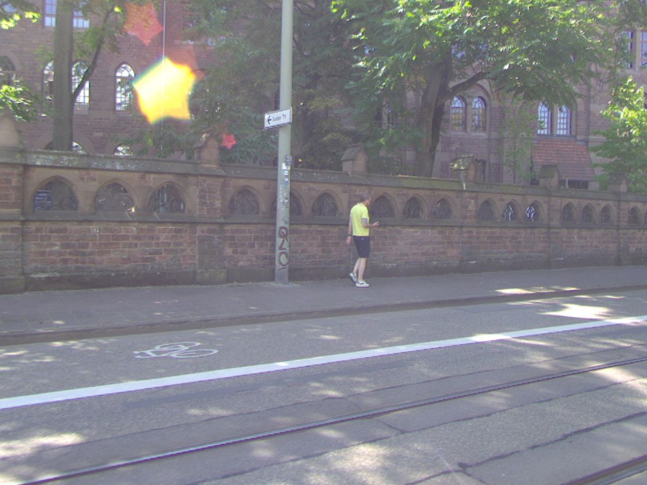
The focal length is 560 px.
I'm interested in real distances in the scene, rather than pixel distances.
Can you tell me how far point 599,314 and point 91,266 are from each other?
8179 millimetres

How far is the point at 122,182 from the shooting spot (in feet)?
31.6

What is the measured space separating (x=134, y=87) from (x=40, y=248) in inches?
793

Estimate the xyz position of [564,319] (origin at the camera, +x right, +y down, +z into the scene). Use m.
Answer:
(3.44, 1.06, 8.33)

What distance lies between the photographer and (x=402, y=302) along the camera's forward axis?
32.2 feet

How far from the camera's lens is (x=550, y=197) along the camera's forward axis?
53.4ft

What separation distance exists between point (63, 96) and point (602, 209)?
55.2ft

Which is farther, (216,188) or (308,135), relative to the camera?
(308,135)

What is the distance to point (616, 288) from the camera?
12592 mm

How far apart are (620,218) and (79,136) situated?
23386mm

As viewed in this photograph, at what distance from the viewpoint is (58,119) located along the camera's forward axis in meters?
15.4

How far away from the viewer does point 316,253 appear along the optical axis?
468 inches

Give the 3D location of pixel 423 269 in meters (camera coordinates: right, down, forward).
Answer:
(2.37, 0.60, 13.56)

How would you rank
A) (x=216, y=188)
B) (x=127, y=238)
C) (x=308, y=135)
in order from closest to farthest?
(x=127, y=238) → (x=216, y=188) → (x=308, y=135)

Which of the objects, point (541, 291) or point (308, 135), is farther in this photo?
point (308, 135)

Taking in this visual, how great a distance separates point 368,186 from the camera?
12.6 m

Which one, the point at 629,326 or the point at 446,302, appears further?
the point at 446,302

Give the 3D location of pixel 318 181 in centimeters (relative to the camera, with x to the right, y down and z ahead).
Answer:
(-11, -125, 1186)

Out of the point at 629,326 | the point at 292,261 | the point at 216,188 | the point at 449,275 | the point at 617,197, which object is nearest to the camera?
the point at 629,326

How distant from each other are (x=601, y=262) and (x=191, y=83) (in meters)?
12.7

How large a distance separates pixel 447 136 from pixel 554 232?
1650 cm

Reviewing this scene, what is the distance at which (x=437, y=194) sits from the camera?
14.0m

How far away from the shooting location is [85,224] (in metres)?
9.18
